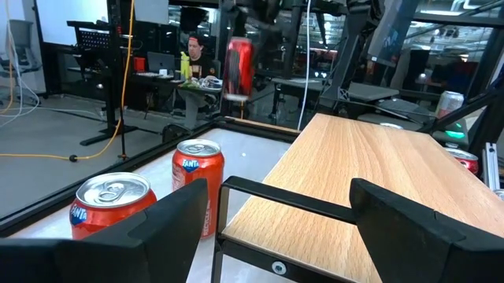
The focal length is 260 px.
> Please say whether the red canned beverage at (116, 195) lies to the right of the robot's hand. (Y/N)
N
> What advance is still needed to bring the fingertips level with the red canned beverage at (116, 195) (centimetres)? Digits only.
7.8
